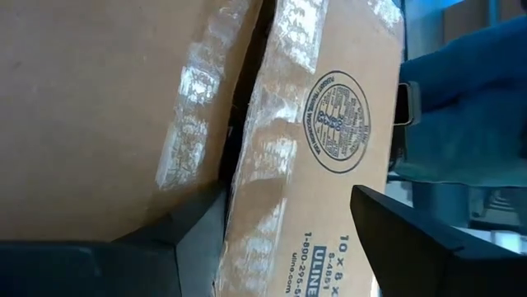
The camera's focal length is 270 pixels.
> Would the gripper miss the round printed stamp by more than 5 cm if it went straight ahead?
no
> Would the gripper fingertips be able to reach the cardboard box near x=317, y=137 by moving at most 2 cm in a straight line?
no
